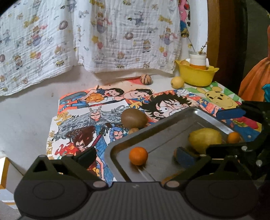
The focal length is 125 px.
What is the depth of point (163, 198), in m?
0.047
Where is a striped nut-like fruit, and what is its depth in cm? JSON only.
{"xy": [146, 79], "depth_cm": 54.0}
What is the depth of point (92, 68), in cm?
40.5
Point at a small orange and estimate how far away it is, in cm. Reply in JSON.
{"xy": [138, 155], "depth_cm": 20.6}
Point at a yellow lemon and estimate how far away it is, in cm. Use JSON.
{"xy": [205, 138], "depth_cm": 21.0}
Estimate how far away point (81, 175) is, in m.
0.067
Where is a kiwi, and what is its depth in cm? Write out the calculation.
Position in the image: (134, 118)
Opposite edges: (121, 118), (147, 118)
Size in the image = 147 - 121 = 26 px
Actual size ≈ 6.4 cm
Depth = focal length * actual size / size in the image = 125 * 6.4 / 26 = 30.8 cm
